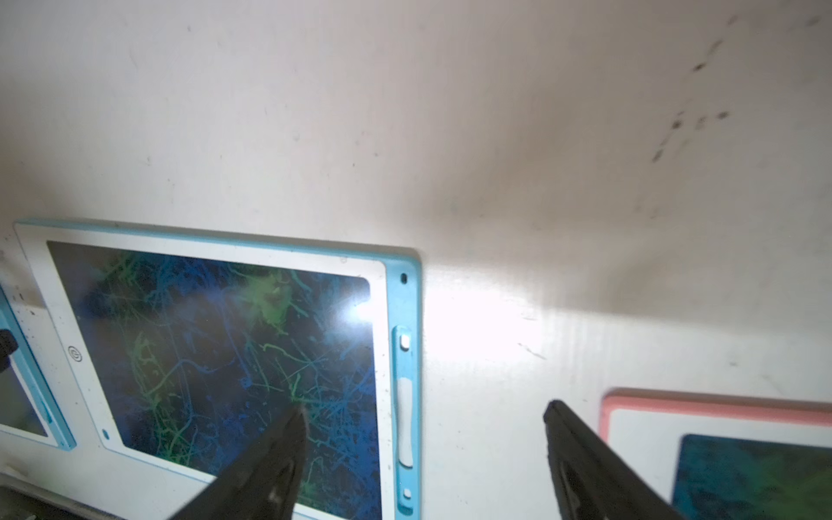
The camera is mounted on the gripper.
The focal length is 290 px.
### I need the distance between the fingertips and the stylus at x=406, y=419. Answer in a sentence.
That's about 2.7in.

